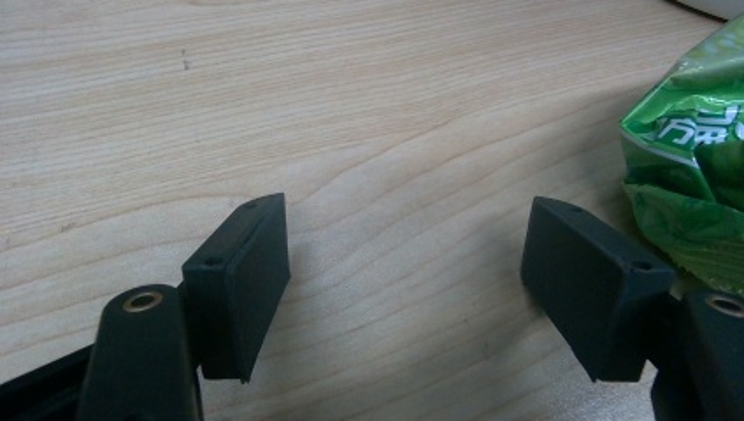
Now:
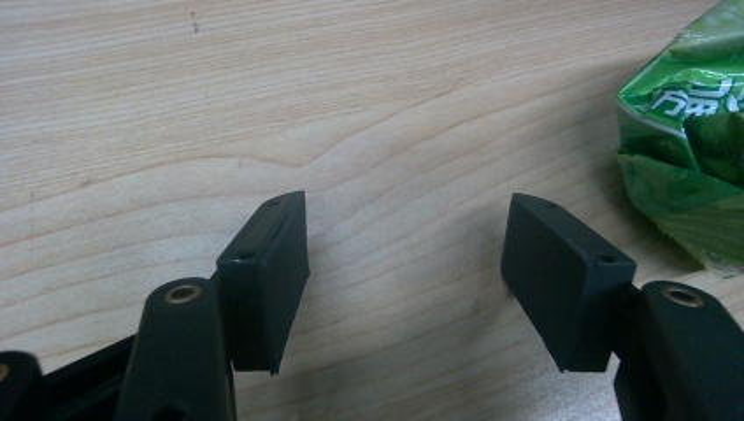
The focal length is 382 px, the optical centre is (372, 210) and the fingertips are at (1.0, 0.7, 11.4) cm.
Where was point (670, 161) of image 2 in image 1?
[682, 191]
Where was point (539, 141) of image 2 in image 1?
[540, 171]
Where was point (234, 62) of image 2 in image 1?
[224, 98]
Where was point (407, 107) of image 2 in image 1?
[404, 140]
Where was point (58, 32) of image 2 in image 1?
[45, 72]
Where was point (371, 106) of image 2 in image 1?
[366, 140]
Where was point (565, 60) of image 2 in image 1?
[561, 89]
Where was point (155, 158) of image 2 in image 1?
[141, 199]
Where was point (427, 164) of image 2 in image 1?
[426, 198]
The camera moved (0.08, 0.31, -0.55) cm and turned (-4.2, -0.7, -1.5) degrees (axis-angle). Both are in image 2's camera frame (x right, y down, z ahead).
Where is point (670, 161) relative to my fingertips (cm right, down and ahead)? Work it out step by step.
Same point in image 1: (682, 191)
Lens distortion: small
Without the rotation = (682, 191) rotated by (4.2, 0.7, 1.5) degrees = (692, 171)
Parallax in x = 692 - 670 = 22 px
Pixels from centre = 692 - 372 = 320 px
Depth = (focal length × move right - pixels from centre × move ahead) / parallax = (382 × 0.08 - 320 × (-0.55)) / 22 = (30.56 - (-176)) / 22 = 206.56 / 22 = 9.4 cm
Right of the camera = (x - centre x) × depth / focal length = (670 - 372) × 9.4 / 382 = 7.3 cm
Down from the camera = (y - centre y) × depth / focal length = (161 - 210) × 9.4 / 382 = -1.2 cm
From the fingertips = (right, down, depth) - fingertips = (7.3, -1.2, 9.4) - (1.0, 0.7, 11.4) = (6.3, -1.9, -2.0) cm
Between the fingers? no
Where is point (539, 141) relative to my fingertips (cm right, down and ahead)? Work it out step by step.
Same point in image 1: (540, 171)
Lens distortion: small
Without the rotation = (540, 171) rotated by (4.2, 0.7, 1.5) degrees = (549, 147)
Parallax in x = 549 - 539 = 10 px
Pixels from centre = 549 - 372 = 177 px
Depth = (focal length × move right - pixels from centre × move ahead) / parallax = (382 × 0.08 - 177 × (-0.55)) / 10 = (30.56 - (-97.35)) / 10 = 127.91 / 10 = 12.8 cm
Right of the camera = (x - centre x) × depth / focal length = (539 - 372) × 12.8 / 382 = 5.6 cm
Down from the camera = (y - centre y) × depth / focal length = (141 - 210) × 12.8 / 382 = -2.3 cm
From the fingertips = (right, down, depth) - fingertips = (5.6, -2.3, 12.8) - (1.0, 0.7, 11.4) = (4.6, -3.0, 1.4) cm
Between the fingers? no
